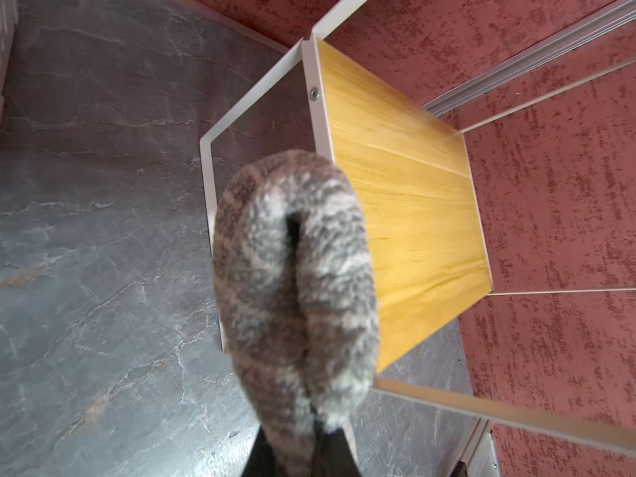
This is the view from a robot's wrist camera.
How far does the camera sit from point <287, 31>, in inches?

15.8 in

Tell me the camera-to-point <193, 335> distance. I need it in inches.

9.5 in

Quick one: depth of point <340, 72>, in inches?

7.3 in

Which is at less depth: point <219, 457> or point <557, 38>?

point <219, 457>

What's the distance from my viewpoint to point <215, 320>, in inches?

10.2 in

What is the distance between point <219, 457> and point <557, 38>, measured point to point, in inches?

33.9 in

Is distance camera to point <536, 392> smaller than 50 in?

yes

